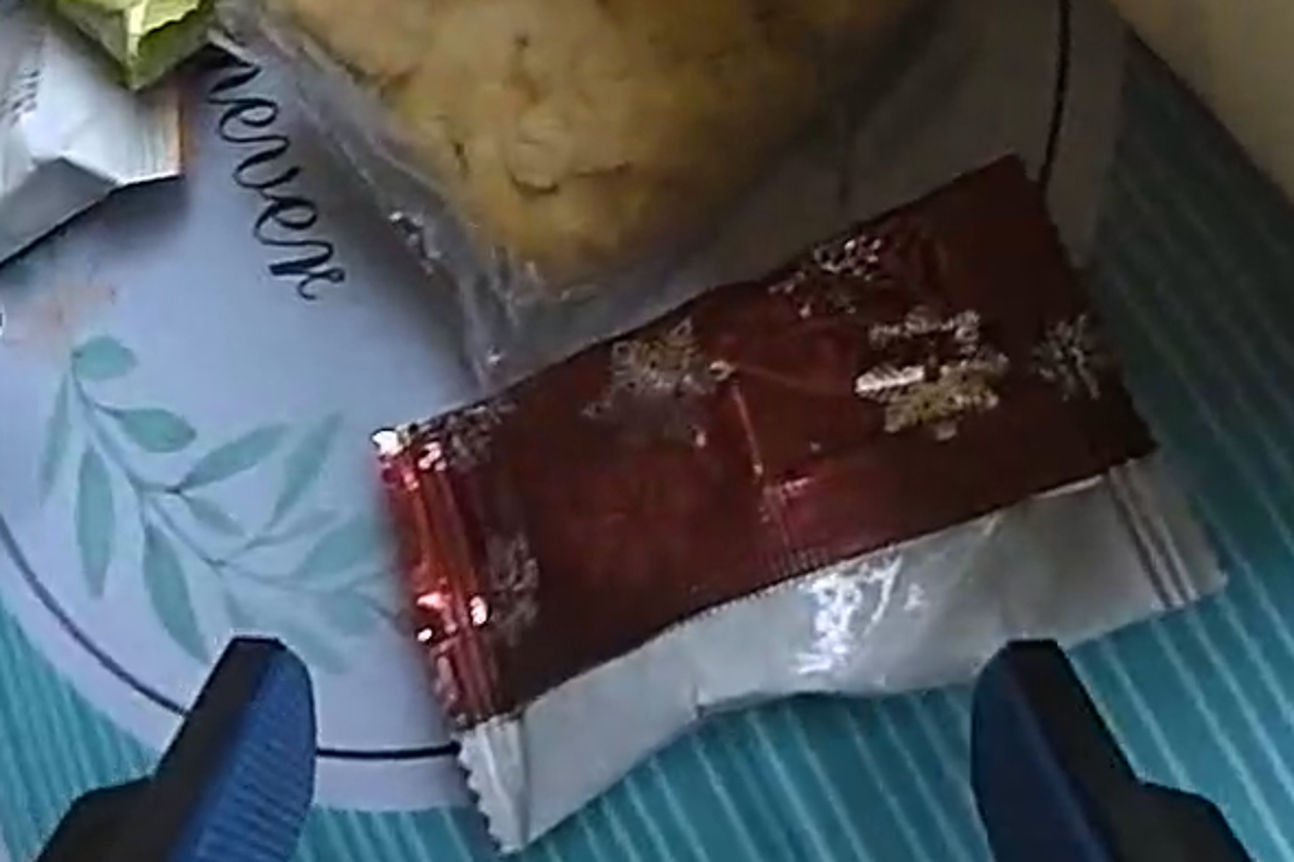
Input: Which way should I slide the crop box to centre the dark red packet at (911, 381), right or left?
Output: right
Input: If the image centre were the origin and the x-axis pointed right, would the dark red packet at (911, 381)'s x value be positive or negative?
Output: positive
